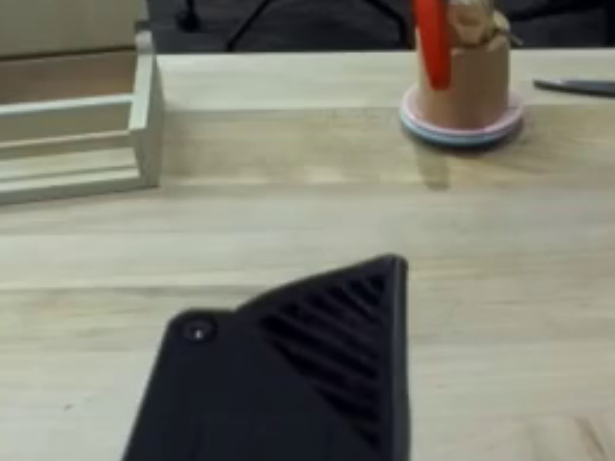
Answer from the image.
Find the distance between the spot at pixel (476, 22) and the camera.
50.4 centimetres.

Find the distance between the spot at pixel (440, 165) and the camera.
53.1 centimetres.

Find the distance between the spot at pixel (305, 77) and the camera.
63.7 centimetres.

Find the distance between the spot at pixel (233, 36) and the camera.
264.0 centimetres.

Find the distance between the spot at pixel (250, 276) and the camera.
46.1 centimetres.

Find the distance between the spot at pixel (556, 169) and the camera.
51.6 centimetres.

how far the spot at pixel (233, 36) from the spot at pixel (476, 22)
220.9 centimetres.

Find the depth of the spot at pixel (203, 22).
283.5 centimetres.

